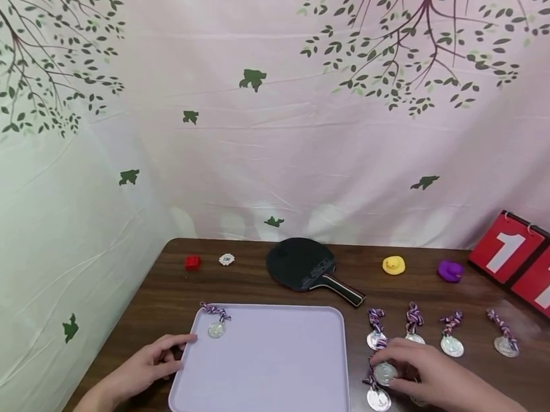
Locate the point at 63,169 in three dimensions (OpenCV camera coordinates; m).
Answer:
(-0.358, -0.069, 0.519)

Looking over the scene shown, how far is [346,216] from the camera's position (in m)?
0.676

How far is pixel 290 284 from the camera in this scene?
0.683 meters

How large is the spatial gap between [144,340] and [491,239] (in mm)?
737

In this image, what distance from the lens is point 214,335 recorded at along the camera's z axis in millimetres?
613

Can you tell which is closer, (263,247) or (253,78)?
(253,78)

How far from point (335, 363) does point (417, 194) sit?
38.4 centimetres

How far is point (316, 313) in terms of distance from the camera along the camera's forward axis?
0.618 metres

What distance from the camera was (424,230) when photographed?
27.94 inches

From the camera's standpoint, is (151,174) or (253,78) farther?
(151,174)

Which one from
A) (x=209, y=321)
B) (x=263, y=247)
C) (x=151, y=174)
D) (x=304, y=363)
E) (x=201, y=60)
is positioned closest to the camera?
(x=201, y=60)

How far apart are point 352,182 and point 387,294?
27.2cm

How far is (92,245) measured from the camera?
1.975ft

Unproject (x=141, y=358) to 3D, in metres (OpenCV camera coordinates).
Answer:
(-0.226, 0.288, 0.526)

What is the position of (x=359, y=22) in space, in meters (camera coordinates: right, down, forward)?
(0.119, -0.285, 0.422)

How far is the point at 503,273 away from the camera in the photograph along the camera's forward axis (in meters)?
0.618

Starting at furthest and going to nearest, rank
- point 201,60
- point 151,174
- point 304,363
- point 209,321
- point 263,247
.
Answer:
point 263,247 > point 151,174 > point 209,321 > point 304,363 > point 201,60

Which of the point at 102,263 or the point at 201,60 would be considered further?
the point at 102,263

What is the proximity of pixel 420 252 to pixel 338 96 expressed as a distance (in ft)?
1.555

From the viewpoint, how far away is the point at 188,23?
1.475 ft

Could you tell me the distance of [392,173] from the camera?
584 mm

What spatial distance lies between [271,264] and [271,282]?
0.207ft

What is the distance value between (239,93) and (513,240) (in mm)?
596
